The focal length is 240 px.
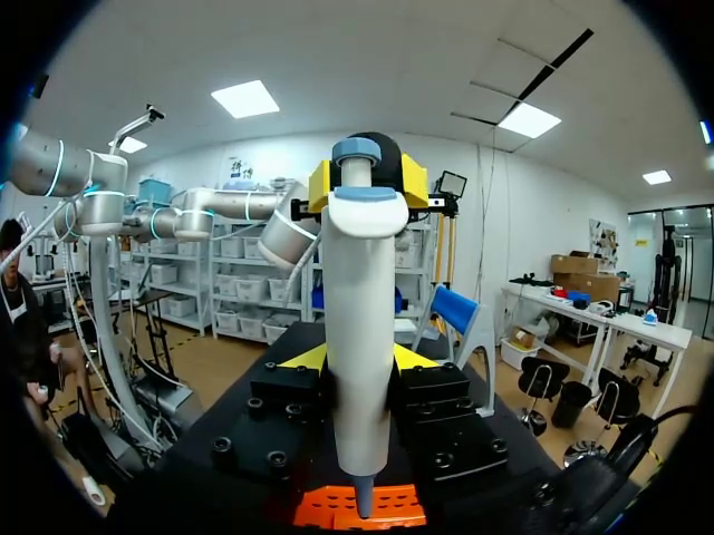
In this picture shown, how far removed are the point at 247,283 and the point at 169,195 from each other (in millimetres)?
2436

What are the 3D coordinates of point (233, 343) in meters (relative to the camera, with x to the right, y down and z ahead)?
(-1.428, 0.932, 2.231)

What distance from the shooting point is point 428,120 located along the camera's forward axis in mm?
2296

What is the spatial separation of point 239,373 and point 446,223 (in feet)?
8.738

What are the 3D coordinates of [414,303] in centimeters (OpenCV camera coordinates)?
(58.7, 48.2, 255.0)

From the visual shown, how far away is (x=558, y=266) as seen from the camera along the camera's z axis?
2422 mm

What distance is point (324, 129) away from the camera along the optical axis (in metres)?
2.665

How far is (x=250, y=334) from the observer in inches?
87.89

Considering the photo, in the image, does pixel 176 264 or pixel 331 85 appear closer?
pixel 331 85

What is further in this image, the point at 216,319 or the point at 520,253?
the point at 520,253

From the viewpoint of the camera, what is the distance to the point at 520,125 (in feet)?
6.224

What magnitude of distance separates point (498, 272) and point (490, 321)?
2.771m

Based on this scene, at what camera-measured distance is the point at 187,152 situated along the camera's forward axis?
273.9 cm

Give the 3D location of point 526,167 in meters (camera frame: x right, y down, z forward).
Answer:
(2.406, -1.358, 2.636)

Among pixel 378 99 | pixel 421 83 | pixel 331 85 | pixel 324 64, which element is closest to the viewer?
pixel 324 64

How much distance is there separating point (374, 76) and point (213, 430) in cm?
236.5

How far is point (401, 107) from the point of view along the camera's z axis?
6.864ft

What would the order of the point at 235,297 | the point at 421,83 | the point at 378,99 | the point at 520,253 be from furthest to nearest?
the point at 520,253, the point at 235,297, the point at 378,99, the point at 421,83

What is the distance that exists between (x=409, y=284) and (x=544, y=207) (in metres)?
2.405

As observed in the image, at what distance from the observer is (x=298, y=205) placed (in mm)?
215

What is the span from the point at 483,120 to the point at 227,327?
12.177ft

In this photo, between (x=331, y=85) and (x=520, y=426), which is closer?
(x=520, y=426)

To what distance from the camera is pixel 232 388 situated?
0.474 meters
